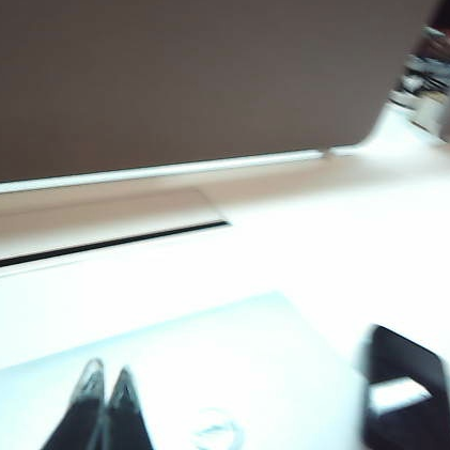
Quick one: depth of the phone @ (410, 391)? -> approx. 43.8 centimeters
Quick one: depth of the silver laptop @ (179, 386)? -> approx. 40.7 centimeters
is the gripper right of the phone @ (410, 391)
(Y/N) -> N
How far should the hand move laterally to line up with the silver laptop @ (179, 386)? -> 2.6 centimeters to the right
